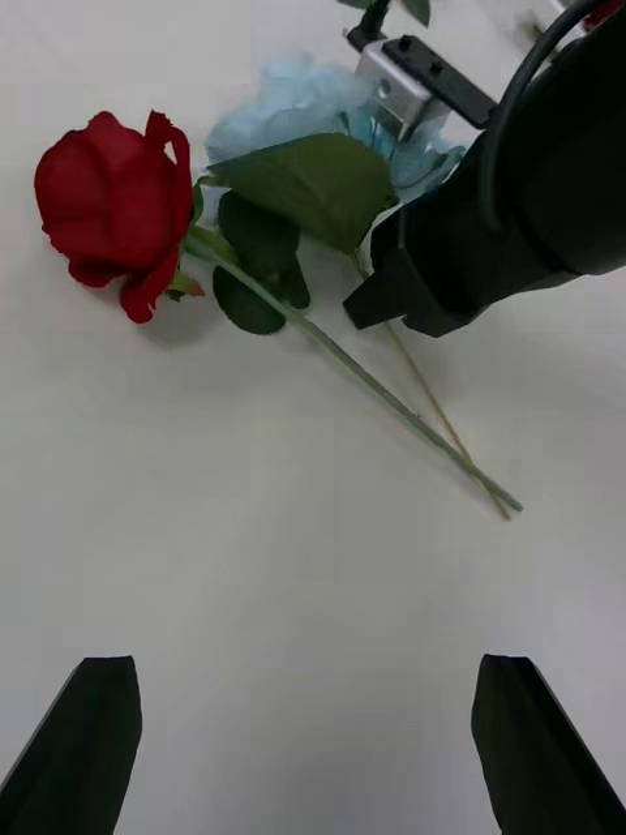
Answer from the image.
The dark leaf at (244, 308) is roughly 2.0 cm across.
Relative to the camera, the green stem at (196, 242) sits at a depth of 26.5 cm.
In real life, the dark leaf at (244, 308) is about 4.4 cm long.
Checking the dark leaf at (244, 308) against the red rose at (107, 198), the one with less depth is the red rose.
